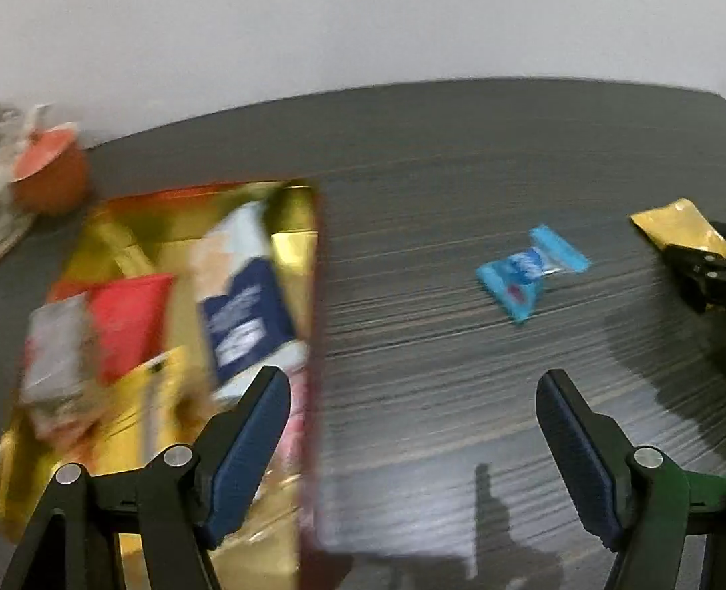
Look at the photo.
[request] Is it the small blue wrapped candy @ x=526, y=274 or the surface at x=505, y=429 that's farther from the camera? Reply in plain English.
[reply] I think the small blue wrapped candy @ x=526, y=274.
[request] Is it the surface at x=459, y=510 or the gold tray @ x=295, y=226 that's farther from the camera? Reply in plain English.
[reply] I think the gold tray @ x=295, y=226.
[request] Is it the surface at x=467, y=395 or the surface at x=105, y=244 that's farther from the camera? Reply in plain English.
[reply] I think the surface at x=105, y=244.
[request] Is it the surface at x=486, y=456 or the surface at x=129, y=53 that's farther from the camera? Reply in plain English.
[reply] I think the surface at x=129, y=53.
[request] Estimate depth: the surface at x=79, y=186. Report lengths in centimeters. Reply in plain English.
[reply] The camera is 31.7 cm from the surface at x=79, y=186.
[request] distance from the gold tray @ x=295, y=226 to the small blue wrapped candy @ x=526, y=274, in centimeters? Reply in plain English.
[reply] Straight line: 15.1 cm.
